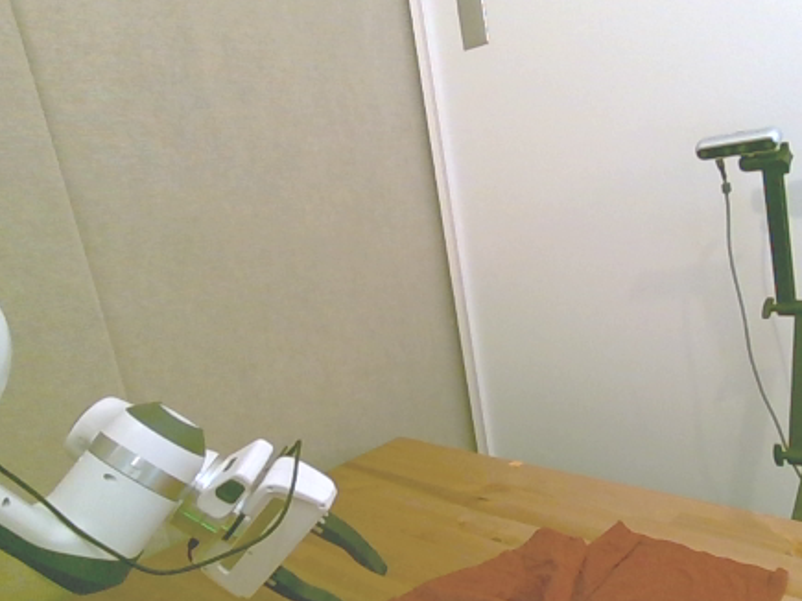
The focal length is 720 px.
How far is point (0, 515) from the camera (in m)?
0.56
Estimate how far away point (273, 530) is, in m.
0.78
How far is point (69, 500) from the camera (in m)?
0.64
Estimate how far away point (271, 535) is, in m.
0.79
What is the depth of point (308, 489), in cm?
75.3
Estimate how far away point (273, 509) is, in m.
0.77
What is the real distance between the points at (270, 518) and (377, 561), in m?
0.13
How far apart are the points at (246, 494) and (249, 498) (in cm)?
0.7
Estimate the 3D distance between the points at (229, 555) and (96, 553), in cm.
19.1
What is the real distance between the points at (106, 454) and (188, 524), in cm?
14.0
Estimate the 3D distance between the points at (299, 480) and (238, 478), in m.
0.06
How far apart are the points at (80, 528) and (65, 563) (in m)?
0.03
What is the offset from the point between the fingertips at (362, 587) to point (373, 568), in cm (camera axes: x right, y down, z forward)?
1.9, -3.1, -3.2
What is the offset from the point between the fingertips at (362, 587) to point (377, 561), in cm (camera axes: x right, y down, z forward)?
2.1, -3.7, -2.4
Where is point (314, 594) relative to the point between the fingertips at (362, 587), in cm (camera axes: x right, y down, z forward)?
-5.6, 0.9, 0.2
